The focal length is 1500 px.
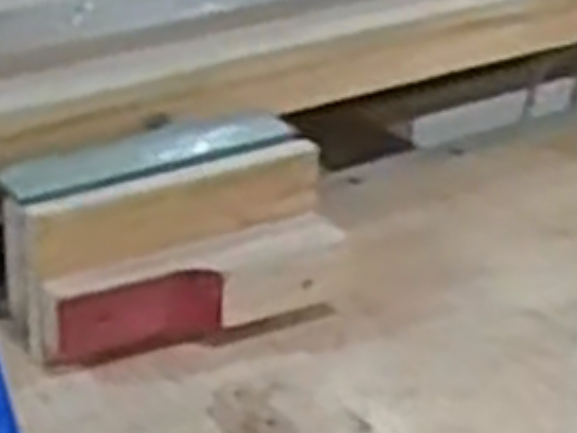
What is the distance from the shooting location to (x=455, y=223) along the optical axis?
1.400 meters

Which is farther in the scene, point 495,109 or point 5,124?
point 495,109

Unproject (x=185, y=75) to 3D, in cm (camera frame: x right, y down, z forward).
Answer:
(-8.8, -12.0, 127.5)

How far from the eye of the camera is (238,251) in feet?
3.798

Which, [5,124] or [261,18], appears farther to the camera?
[261,18]

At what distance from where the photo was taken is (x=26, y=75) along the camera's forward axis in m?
1.232

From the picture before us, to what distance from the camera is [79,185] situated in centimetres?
112.3

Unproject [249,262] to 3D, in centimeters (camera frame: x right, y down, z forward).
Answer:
(-3.0, 3.5, 116.2)

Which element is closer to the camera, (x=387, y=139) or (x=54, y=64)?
(x=54, y=64)

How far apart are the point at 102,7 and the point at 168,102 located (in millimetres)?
169

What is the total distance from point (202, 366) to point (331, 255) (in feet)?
0.469

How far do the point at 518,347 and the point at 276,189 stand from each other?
0.726 feet

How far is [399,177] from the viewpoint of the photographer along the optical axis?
1461 millimetres

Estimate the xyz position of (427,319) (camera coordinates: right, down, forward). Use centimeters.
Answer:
(11.2, 8.3, 122.2)

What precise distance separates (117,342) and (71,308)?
51 mm

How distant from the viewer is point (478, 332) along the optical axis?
1190 mm

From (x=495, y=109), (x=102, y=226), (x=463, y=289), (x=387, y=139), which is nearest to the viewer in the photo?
(x=102, y=226)

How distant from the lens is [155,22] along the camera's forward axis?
1.351 metres

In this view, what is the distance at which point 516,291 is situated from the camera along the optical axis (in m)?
1.234

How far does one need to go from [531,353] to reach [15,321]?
15.50 inches

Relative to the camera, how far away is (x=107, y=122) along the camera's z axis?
1.212m

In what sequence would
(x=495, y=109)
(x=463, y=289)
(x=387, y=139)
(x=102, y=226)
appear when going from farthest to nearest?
1. (x=495, y=109)
2. (x=387, y=139)
3. (x=463, y=289)
4. (x=102, y=226)

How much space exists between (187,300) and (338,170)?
0.342m
